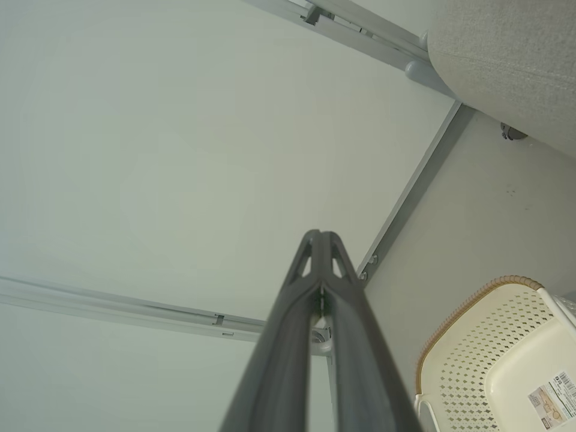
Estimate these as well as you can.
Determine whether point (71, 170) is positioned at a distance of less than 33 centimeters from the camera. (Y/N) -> N.
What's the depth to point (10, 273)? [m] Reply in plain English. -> The estimated depth of point (10, 273) from the camera is 1.002 meters.
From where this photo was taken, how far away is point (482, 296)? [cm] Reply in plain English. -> Point (482, 296) sits 42.0 centimeters from the camera.
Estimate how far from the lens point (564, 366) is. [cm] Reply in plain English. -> The distance between the lens and point (564, 366) is 39.8 centimeters.
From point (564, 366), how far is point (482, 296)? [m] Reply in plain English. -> A straight line from point (564, 366) to point (482, 296) would be 0.163 meters long.
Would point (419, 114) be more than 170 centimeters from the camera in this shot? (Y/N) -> N.
